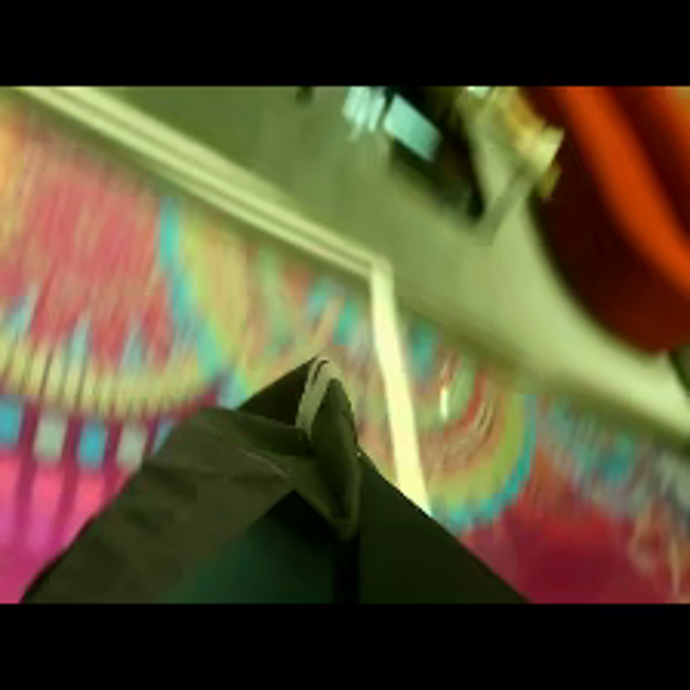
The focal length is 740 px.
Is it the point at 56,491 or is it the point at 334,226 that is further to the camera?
the point at 334,226

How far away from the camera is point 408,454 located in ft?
2.53

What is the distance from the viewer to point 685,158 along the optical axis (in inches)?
47.64

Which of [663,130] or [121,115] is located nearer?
[121,115]

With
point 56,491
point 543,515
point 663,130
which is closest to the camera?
point 56,491

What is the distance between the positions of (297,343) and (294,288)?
85mm

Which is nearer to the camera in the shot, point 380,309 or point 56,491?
point 56,491

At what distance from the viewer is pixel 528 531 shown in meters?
0.80

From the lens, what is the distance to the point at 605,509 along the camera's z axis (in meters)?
0.91

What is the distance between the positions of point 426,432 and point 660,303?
22.70 inches

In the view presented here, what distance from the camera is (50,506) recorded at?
53.5 centimetres

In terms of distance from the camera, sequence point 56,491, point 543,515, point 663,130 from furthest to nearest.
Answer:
point 663,130, point 543,515, point 56,491

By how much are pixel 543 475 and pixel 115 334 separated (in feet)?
1.73

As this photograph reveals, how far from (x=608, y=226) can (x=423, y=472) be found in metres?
0.65

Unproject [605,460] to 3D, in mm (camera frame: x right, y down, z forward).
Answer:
(378, 137, 984)

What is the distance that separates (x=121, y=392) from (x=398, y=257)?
51.7cm

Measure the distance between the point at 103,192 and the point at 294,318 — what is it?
23.6cm

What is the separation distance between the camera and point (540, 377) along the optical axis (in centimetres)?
103.2

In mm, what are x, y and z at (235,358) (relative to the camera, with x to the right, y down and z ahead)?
(-83, 1, 719)

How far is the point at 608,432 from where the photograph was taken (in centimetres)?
103.9

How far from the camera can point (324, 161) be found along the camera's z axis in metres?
1.08

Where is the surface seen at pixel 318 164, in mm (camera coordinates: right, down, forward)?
(-4, -278, 1068)

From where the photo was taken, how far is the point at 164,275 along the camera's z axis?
0.73m
